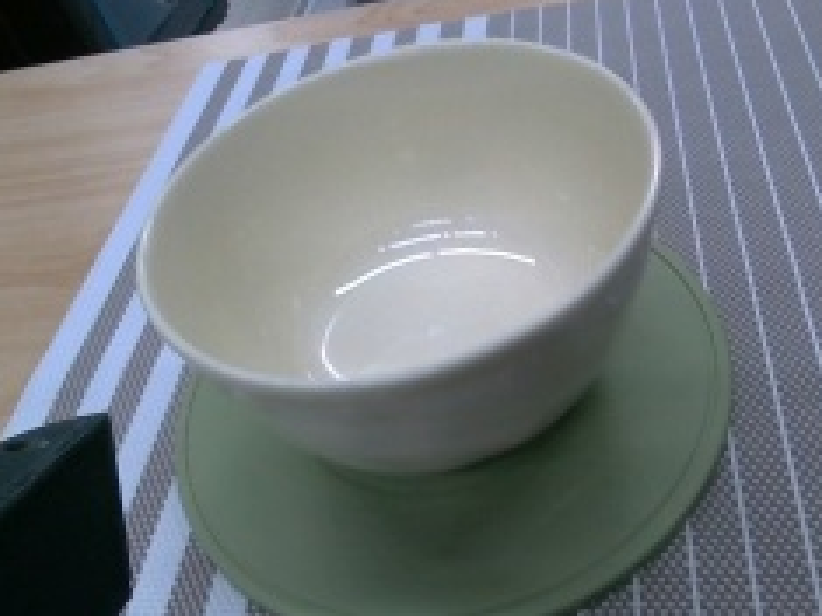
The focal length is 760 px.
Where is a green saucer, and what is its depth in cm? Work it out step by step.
Location: (445, 558)
Edge pixels: (204, 549), (727, 406)
Apparent size = √((727 - 204)² + (549 - 406)²) = 542 px
True size ≈ 14.1 cm
Distance from the camera = focal length × true size / apparent size = 760 × 14.1 / 542 = 19.8 cm
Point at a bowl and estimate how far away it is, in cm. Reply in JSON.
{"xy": [393, 243], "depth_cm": 23.1}
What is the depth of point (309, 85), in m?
0.21
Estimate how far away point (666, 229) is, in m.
0.24
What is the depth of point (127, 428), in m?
0.24
